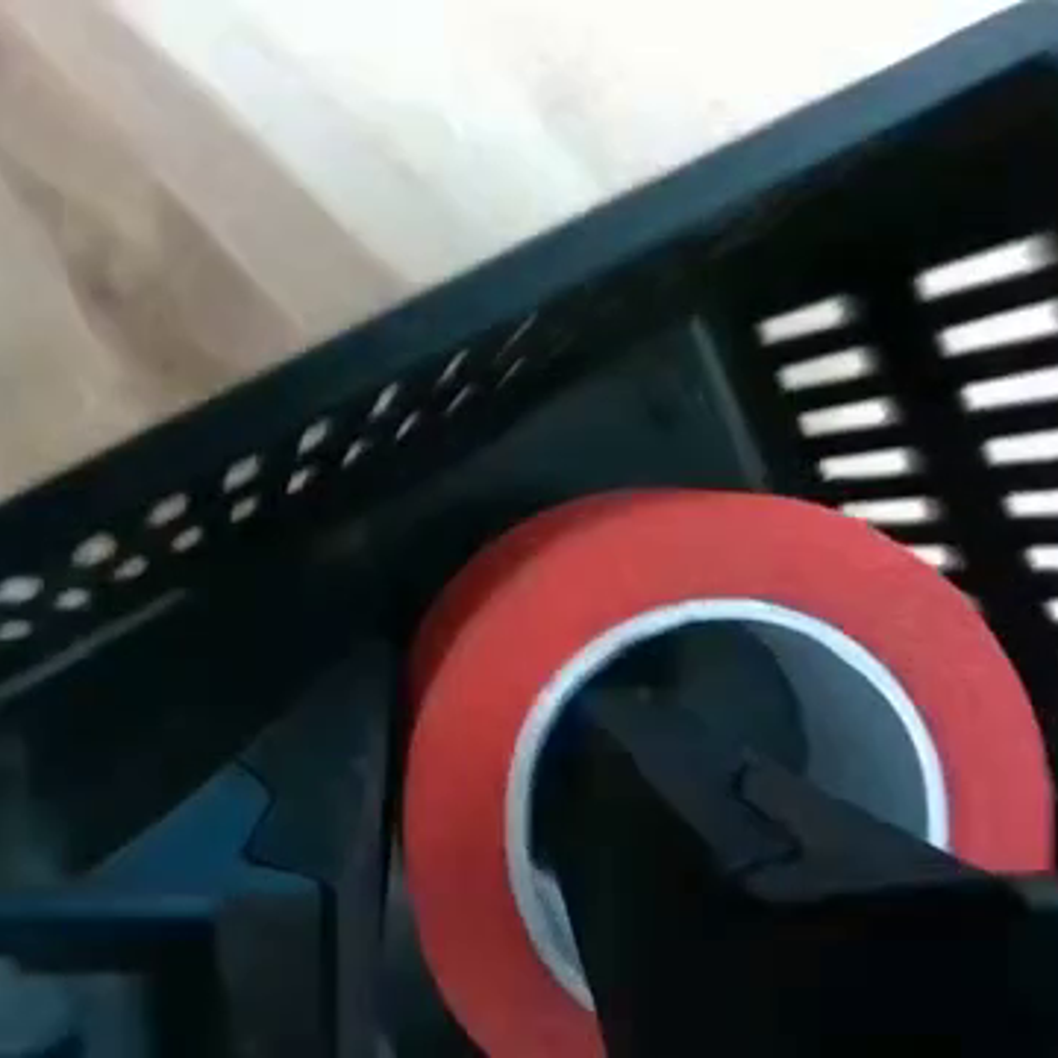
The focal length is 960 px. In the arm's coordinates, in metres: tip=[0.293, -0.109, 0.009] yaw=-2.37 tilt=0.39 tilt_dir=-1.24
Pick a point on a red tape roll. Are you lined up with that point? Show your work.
Red tape roll: pixel (627, 553)
Going straight down, the gripper lands at: (483, 690)
Error right in the picture ≈ 0.008 m
Error up in the picture ≈ 0.016 m
Picture right, in the arm's axes = (cos(yaw), sin(yaw)) = (cos(-2.37), sin(-2.37)) = (-0.717, -0.697)
Picture up, in the arm's axes = (-sin(yaw), cos(yaw)) = (0.697, -0.717)
Move = error right * picture right + error up * picture up = 0.008 * (-0.717, -0.697) + 0.016 * (0.697, -0.717) = (0.005, -0.017) m
Target = tip + move = (0.293, -0.109) + (0.005, -0.017) = (0.298, -0.126) m
Length of the move = sqrt(0.005^2 + (-0.017)^2) = 0.018 m
Lined up (within 0.02 m)? 0.018 < 0.02, so yes
